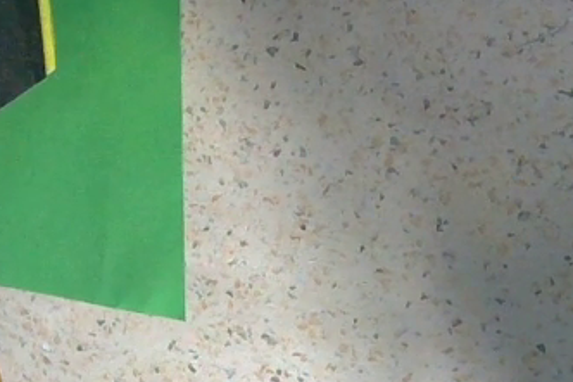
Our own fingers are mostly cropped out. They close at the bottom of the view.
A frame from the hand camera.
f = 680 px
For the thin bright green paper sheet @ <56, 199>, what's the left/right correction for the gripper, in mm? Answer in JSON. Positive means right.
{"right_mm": -113}
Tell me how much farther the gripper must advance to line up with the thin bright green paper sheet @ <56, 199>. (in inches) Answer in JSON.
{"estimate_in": 6.7}
